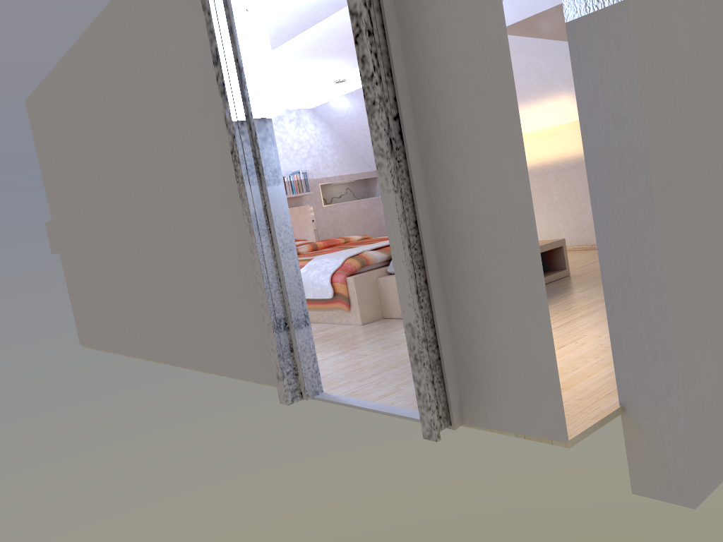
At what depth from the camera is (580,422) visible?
6.87ft

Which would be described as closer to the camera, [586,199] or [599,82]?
[599,82]

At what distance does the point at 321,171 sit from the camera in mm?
8092

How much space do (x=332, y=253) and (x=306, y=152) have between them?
10.6 ft

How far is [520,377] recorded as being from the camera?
2048 mm

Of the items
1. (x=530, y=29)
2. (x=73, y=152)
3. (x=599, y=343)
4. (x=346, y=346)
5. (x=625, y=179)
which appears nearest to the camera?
(x=625, y=179)

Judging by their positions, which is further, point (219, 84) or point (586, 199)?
point (586, 199)

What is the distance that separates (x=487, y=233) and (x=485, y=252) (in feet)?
0.21

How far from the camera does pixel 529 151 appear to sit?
6770 millimetres

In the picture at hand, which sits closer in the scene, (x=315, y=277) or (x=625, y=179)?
(x=625, y=179)

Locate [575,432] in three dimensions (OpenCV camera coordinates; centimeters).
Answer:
(69, 52, 202)

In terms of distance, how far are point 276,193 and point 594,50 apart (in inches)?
57.7

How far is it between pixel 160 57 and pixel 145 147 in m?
0.65

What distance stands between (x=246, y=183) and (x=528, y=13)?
3750 millimetres

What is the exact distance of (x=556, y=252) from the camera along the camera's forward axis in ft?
16.7

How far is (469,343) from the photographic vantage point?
2.19 metres

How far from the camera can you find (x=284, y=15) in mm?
4794

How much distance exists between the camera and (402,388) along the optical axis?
9.28 ft

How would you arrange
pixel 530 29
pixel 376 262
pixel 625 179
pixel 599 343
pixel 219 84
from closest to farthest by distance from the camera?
1. pixel 625 179
2. pixel 219 84
3. pixel 599 343
4. pixel 376 262
5. pixel 530 29

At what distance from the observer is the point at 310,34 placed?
539 centimetres

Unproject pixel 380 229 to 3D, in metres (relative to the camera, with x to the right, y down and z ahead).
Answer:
(0.26, -0.58, 8.68)

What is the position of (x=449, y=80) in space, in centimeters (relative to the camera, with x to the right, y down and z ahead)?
(28, -62, 202)

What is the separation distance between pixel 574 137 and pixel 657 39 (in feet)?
14.9
